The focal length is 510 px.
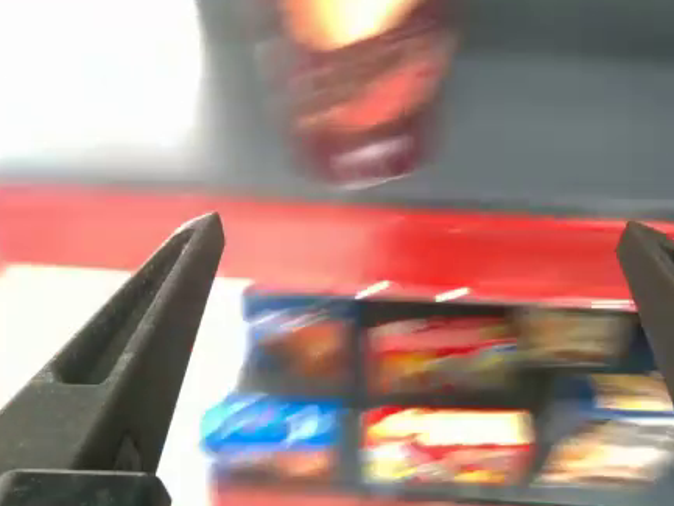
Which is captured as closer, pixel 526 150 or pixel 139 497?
pixel 139 497

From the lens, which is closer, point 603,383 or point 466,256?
point 466,256

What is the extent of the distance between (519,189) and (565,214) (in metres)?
0.022

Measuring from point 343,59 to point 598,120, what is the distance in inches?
5.62

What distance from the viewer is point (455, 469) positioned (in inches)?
17.99

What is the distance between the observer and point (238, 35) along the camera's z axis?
32.7 cm

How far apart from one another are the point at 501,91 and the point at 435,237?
107 mm

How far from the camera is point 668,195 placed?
20.5 cm

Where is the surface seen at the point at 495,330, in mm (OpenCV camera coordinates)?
(163, 79, 505)

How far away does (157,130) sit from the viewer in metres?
0.258

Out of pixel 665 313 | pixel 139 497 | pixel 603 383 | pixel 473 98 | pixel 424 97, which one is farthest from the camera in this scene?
pixel 603 383

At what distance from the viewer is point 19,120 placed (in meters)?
0.268

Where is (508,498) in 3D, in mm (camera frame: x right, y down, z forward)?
(162, 232, 461)

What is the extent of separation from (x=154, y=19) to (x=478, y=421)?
40.4 cm

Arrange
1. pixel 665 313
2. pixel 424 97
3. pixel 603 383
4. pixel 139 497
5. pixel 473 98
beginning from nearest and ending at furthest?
1. pixel 139 497
2. pixel 665 313
3. pixel 424 97
4. pixel 473 98
5. pixel 603 383

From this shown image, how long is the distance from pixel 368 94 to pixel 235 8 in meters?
0.196

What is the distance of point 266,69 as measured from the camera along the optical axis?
0.300 m

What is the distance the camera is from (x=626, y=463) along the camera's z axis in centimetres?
42.4

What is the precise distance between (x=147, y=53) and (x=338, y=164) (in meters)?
0.174

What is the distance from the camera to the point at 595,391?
39.3cm

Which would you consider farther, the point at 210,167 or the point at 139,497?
the point at 210,167

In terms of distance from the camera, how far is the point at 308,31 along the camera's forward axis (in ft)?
0.585

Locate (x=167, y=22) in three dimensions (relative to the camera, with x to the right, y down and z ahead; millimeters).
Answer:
(-109, -149, 340)
